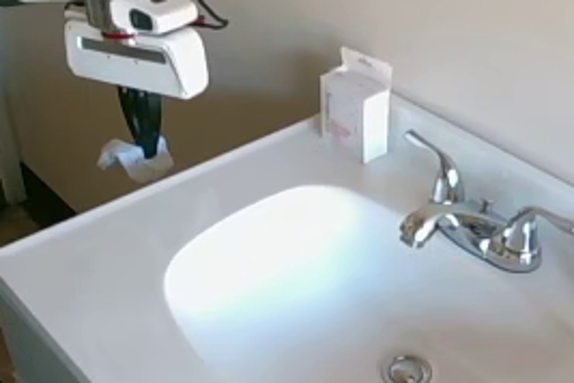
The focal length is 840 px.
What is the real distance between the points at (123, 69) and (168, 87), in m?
0.071
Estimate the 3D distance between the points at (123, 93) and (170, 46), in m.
0.132
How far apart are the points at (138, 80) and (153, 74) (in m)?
0.029
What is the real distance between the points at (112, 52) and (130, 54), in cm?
2.6
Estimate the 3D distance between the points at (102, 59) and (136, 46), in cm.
6.5
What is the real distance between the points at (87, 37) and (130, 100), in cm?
8.9
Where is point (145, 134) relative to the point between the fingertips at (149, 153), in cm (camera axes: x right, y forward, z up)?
0.2, -2.8, 2.3
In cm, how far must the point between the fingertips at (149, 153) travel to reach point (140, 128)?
4.2
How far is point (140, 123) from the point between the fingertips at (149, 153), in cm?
4.8
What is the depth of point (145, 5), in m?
0.932
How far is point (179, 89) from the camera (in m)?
0.959
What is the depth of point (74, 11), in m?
1.022
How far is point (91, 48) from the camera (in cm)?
101.2
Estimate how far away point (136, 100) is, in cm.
101.8
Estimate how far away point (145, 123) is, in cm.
102.9
